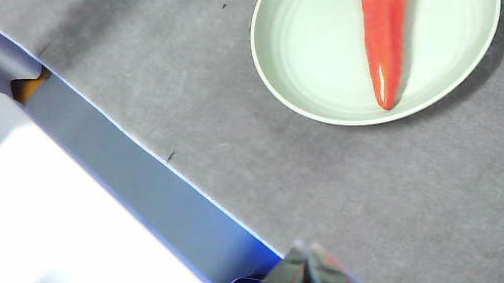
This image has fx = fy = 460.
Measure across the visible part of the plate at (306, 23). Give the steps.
Actual size ≈ 19.6 cm
Edges: (251, 27), (498, 21)
Apparent size = √((498 - 251)² + (27 - 21)²) = 247 px
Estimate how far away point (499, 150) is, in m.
0.327
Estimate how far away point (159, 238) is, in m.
0.419
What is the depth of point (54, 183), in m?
0.461
